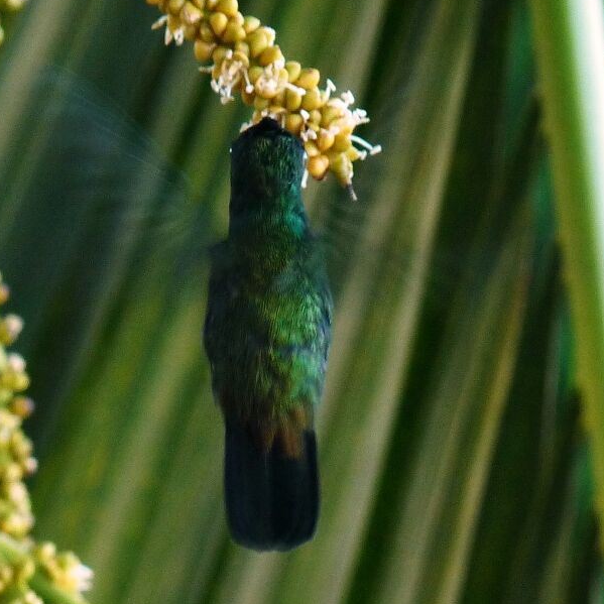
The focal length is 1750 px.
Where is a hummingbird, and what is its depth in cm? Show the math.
Location: (268, 344)
Endpoints: (268, 117), (271, 549)
Size in the image = sqrt((271 - 268)^2 + (549 - 117)^2) = 432 px
Physical size: about 9.2 cm
Distance from the camera = focal length * physical size / size in the image = 1750 * 9.2 / 432 = 37.3 cm
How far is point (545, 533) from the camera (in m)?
0.386
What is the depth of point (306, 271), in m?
0.382
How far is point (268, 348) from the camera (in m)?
0.382
